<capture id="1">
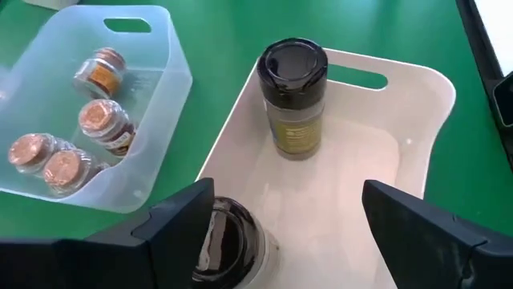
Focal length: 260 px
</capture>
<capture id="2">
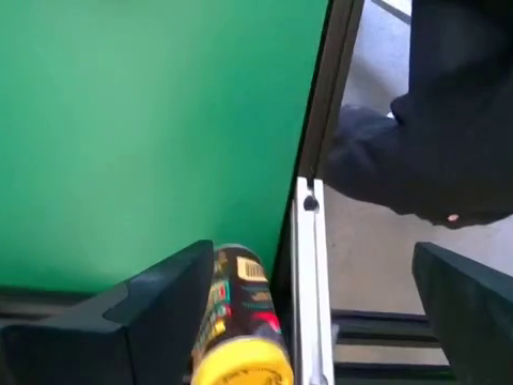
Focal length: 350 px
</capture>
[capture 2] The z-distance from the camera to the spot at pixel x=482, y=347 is 0.069 m.
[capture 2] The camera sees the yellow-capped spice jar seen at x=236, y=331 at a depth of 0.170 m.
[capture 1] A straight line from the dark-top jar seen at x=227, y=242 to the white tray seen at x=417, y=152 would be 0.164 m long.
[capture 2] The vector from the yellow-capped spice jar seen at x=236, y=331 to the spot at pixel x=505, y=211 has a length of 0.546 m.
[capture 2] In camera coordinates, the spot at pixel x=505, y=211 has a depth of 0.531 m.
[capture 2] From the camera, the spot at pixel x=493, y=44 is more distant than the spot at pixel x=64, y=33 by 0.279 m.
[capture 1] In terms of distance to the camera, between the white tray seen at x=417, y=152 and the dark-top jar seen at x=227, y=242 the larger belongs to the white tray.
